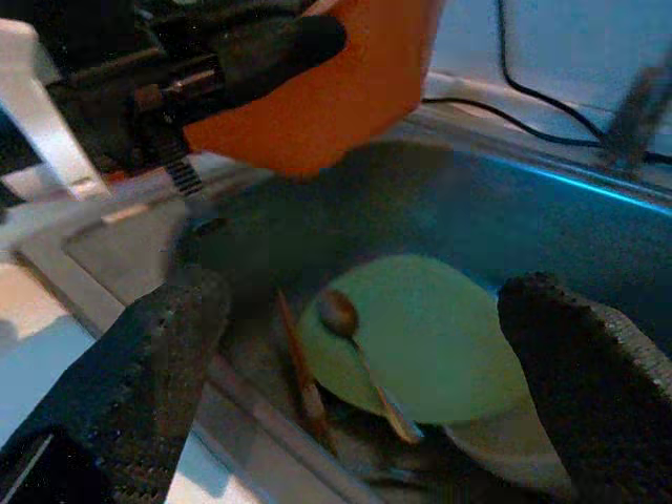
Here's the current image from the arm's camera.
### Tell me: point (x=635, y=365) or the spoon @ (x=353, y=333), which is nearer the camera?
Point (x=635, y=365)

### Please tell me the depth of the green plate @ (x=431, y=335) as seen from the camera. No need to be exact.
0.40 meters

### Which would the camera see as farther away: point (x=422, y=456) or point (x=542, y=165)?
Point (x=542, y=165)

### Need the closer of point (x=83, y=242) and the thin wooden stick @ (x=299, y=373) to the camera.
Point (x=83, y=242)

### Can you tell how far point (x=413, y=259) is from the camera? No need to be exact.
0.48 meters

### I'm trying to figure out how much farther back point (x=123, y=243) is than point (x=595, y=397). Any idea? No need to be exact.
0.19 meters

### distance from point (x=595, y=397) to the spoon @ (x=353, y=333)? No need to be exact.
0.35 meters

